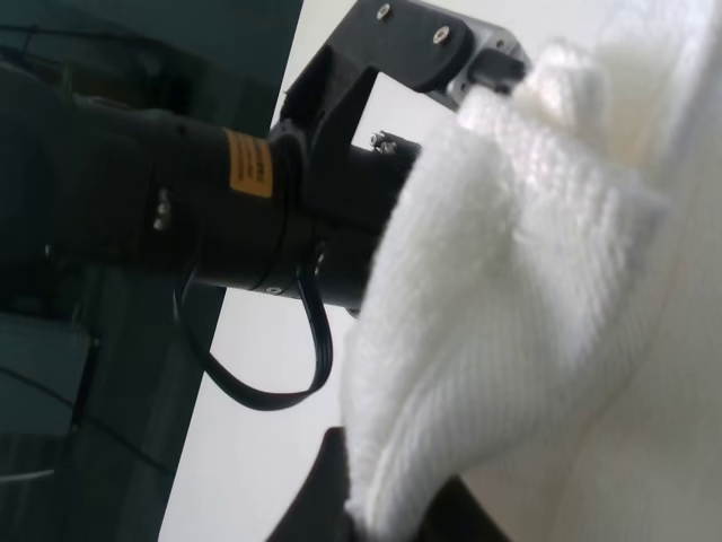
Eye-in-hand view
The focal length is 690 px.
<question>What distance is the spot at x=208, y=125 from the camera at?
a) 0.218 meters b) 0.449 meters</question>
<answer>a)</answer>
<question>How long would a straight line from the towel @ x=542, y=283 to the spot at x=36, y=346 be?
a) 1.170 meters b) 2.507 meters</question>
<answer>b)</answer>
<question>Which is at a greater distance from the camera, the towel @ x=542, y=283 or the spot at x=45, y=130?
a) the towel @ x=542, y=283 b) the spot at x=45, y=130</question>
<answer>b)</answer>
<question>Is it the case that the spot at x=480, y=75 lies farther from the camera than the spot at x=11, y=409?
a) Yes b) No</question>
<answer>b)</answer>
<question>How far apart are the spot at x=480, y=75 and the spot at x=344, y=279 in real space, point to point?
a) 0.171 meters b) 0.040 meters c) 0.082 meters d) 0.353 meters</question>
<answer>c)</answer>
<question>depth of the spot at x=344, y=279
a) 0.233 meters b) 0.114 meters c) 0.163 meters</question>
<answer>a)</answer>
